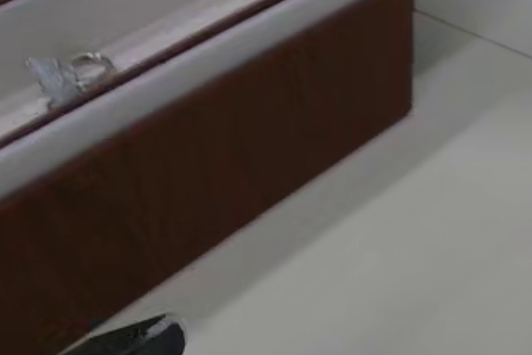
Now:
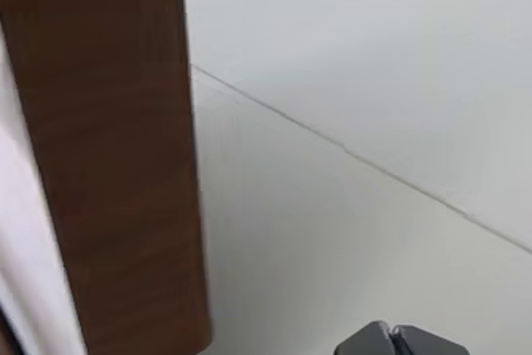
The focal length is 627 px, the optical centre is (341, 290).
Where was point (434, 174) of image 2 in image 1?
out of view
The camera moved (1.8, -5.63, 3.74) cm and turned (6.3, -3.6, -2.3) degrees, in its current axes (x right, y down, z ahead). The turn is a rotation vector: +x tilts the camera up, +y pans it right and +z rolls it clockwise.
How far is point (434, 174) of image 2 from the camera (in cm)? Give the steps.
In image 1: out of view, so can't triangulate
Estimated depth ≈ 25.3 cm
